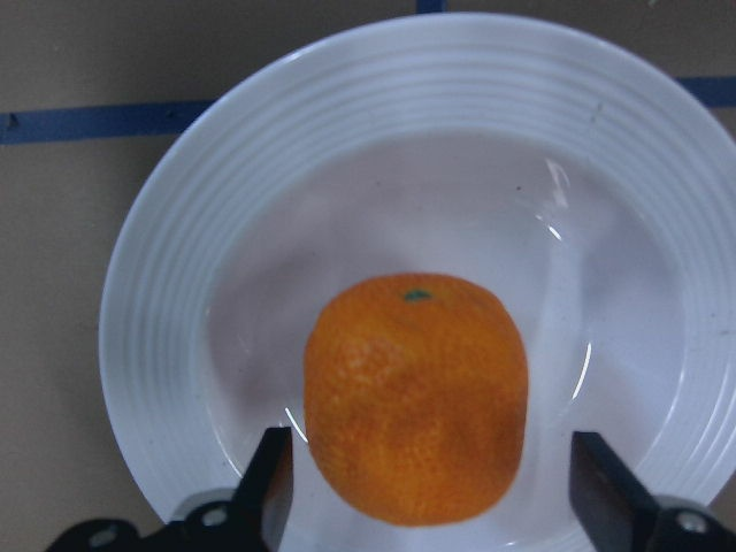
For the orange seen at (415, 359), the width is 6.9 cm.
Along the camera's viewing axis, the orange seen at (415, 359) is 15.1 cm out.
